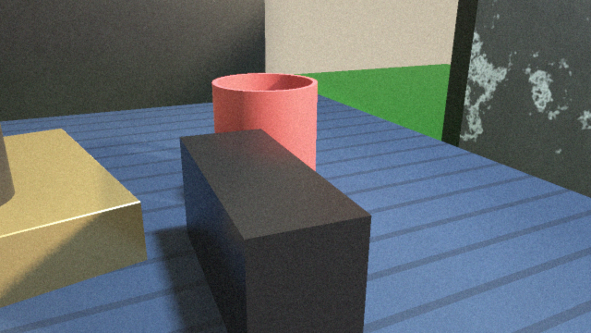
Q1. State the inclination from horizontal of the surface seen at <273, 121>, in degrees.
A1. 90

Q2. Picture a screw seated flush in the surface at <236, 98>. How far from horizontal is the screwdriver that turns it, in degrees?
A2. 0

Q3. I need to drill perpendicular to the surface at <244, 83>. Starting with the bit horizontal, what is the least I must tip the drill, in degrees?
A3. 0

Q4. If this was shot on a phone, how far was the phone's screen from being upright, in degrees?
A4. 20

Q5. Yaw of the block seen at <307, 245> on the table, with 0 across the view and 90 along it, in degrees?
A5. 67

